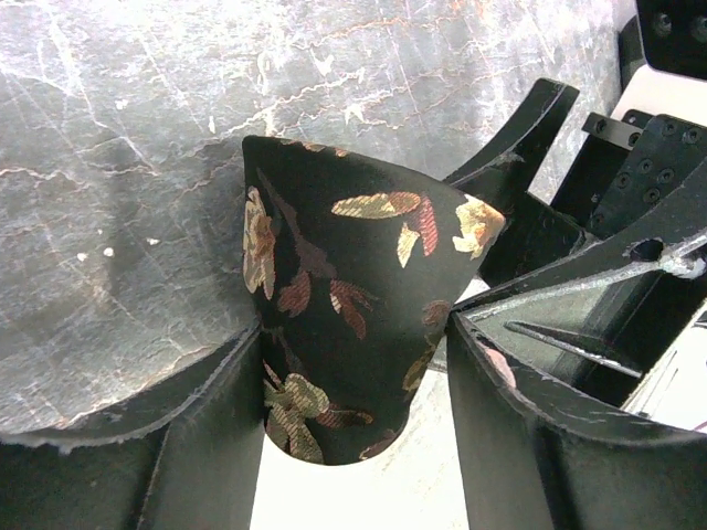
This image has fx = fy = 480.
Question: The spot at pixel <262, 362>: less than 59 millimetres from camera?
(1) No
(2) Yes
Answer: 1

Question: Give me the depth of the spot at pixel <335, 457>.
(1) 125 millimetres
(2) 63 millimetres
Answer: 1

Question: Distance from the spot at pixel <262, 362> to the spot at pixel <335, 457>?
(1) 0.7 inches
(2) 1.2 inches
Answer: 2

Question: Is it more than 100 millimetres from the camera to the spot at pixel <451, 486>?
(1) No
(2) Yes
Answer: 2

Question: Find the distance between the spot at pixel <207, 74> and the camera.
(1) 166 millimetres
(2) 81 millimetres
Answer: 1

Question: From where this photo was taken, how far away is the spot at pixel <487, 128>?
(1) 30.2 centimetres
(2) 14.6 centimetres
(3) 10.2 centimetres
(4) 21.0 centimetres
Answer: 1

